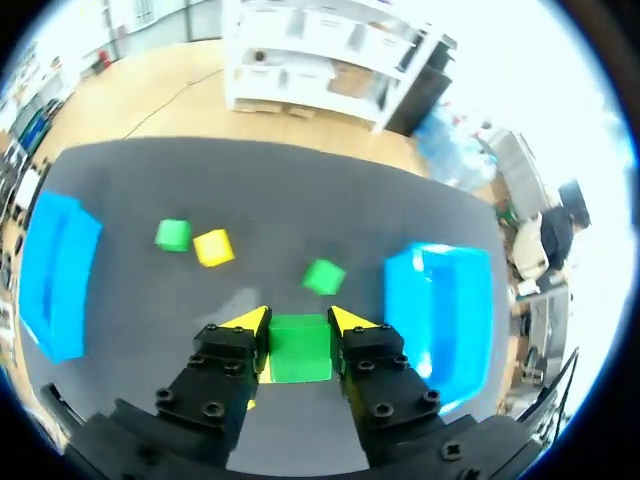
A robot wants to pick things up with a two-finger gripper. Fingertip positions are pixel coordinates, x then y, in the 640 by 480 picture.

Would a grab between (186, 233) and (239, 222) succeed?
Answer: No

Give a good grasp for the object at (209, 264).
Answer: [[195, 259], [238, 242]]

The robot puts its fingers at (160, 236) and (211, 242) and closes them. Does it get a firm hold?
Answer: No

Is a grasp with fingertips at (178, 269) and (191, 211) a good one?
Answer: Yes

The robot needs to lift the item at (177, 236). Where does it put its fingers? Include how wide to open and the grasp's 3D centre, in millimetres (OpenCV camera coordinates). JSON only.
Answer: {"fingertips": [[171, 260], [182, 218]], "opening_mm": 56, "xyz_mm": [-162, 7, 227]}

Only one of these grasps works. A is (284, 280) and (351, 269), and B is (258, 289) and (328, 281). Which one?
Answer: A

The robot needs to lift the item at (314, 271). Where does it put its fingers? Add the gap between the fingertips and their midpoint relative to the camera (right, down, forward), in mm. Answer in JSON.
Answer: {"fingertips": [[300, 267], [339, 290]], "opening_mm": 54, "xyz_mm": [15, 55, 245]}

